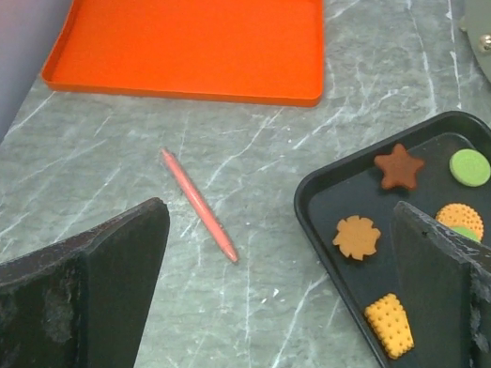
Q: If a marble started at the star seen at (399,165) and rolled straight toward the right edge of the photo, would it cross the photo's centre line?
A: no
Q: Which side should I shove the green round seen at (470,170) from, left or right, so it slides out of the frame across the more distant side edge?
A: right
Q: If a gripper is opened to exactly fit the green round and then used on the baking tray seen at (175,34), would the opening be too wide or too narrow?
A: too narrow
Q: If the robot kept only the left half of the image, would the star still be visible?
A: no
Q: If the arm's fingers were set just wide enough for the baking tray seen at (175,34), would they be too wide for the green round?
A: yes
